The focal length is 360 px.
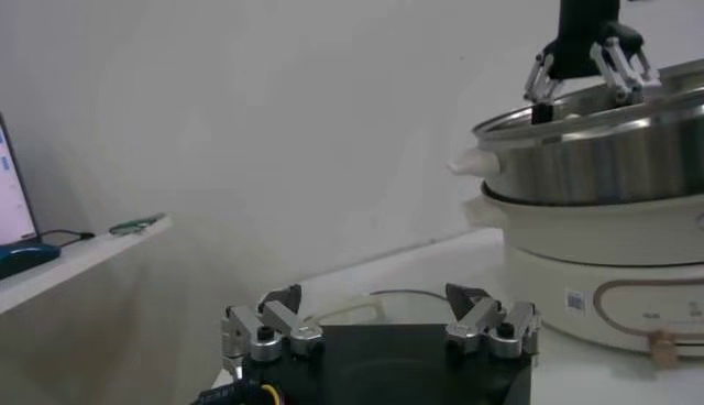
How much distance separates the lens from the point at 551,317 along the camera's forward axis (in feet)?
1.20

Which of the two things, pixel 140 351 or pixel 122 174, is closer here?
pixel 122 174

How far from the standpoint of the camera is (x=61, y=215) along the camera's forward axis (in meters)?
0.74

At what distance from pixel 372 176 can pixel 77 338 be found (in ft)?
2.44

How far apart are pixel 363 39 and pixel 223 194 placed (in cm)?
39.9

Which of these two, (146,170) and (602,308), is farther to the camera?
(146,170)

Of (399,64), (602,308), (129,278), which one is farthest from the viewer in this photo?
(129,278)

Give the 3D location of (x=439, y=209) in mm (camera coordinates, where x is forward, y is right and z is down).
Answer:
(716, 166, 7)

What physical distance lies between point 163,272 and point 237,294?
0.16 meters

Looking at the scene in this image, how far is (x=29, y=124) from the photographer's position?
70.0 centimetres

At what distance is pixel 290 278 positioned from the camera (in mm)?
756

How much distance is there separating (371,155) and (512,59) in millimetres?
308

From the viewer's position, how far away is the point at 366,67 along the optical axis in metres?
0.66

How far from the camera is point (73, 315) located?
2.573ft

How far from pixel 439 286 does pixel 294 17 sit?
0.53 meters

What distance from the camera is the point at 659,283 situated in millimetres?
283

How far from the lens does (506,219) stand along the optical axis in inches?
14.92

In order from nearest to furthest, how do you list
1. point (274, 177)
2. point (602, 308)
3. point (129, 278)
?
point (602, 308) → point (274, 177) → point (129, 278)

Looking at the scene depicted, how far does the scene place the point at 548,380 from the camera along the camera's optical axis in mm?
321

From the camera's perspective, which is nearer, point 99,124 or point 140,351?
point 99,124

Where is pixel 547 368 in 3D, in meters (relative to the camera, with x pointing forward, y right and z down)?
(0.335, 0.180, 0.152)

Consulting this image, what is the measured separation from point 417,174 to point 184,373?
67.7 centimetres

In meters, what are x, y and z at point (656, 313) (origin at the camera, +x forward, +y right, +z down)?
(0.290, 0.244, 0.087)
